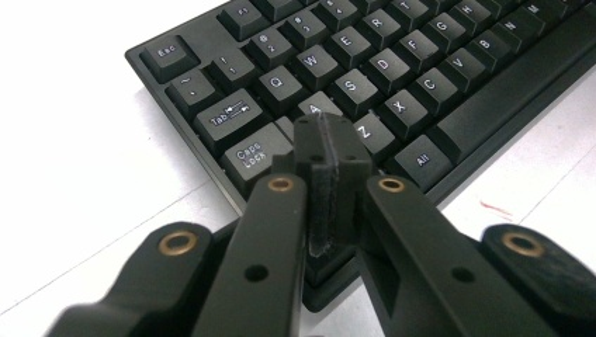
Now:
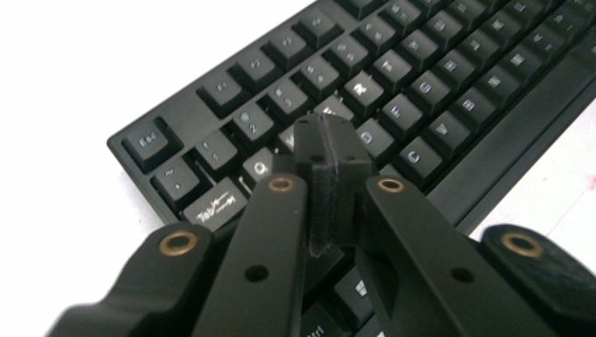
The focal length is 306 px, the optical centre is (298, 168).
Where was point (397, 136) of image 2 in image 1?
[413, 65]
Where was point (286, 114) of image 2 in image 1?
[304, 37]
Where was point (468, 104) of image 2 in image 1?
[485, 43]
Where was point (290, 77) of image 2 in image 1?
[309, 10]
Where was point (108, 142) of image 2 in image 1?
[126, 54]
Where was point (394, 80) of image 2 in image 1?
[411, 17]
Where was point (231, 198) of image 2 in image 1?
[245, 107]
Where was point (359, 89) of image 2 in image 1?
[377, 22]
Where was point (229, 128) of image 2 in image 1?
[248, 47]
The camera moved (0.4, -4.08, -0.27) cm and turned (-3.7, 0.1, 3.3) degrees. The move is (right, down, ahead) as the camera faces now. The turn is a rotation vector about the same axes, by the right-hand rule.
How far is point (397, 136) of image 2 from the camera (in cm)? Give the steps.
Match in image 1: (413, 65)
Lens distortion: small
With the camera's turn undone = (413, 65) rotated by (3.7, -0.1, -3.3) degrees = (408, 36)
Disparity in y = 36 - 136 = -100 px
Pixels from centre = 36 - 168 = -132 px
Depth = (focal length * move down - pixels from centre * move ahead) / disparity = (306 * (-4.08) - (-132) * (-0.27)) / (-100) = (-1248.48 - 35.64) / (-100) = -1284.12 / (-100) = 12.8 cm
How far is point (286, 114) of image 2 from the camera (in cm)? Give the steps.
Match in image 1: (304, 37)
Lens distortion: small
With the camera's turn undone = (304, 37) rotated by (3.7, -0.1, -3.3) degrees = (295, 13)
Disparity in y = 13 - 114 = -101 px
Pixels from centre = 13 - 168 = -155 px
Depth = (focal length * move down - pixels from centre * move ahead) / disparity = (306 * (-4.08) - (-155) * (-0.27)) / (-101) = (-1248.48 - 41.85) / (-101) = -1290.33 / (-101) = 12.8 cm
